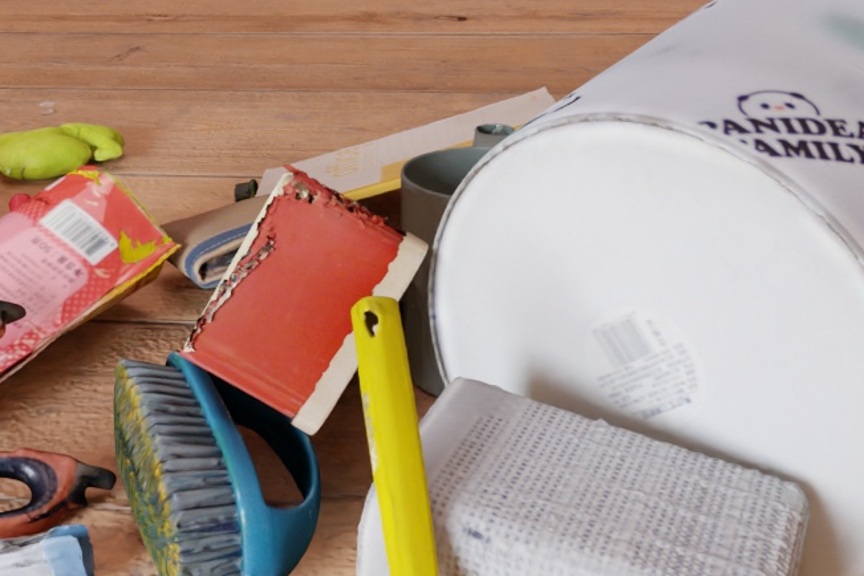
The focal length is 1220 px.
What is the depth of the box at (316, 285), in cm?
51.8
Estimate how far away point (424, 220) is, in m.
0.56
